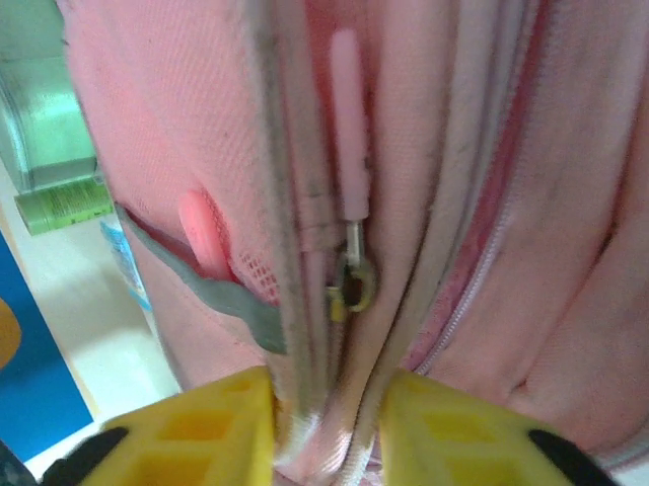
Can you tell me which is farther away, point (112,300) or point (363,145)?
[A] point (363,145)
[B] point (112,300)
B
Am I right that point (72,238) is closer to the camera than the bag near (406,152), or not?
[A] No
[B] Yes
A
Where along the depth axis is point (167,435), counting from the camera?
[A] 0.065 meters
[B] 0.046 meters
A
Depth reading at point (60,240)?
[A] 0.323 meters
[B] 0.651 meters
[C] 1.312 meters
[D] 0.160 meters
B
